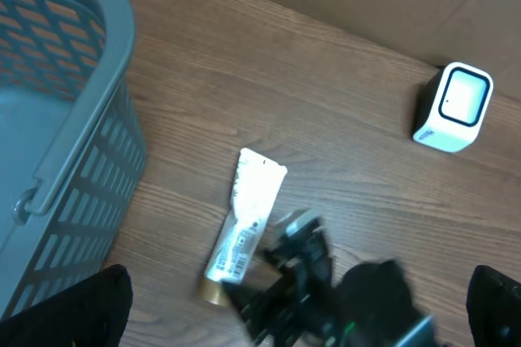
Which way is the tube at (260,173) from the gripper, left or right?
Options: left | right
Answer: left
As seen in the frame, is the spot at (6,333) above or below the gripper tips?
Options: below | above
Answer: below
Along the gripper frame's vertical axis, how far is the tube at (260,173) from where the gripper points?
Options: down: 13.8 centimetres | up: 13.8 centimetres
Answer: down: 13.8 centimetres
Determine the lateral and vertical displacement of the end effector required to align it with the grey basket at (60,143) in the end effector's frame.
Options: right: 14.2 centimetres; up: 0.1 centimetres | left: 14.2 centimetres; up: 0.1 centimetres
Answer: left: 14.2 centimetres; up: 0.1 centimetres
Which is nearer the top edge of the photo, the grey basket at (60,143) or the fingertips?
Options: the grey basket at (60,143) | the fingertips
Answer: the grey basket at (60,143)
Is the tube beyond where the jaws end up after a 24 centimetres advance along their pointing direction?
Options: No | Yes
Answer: Yes
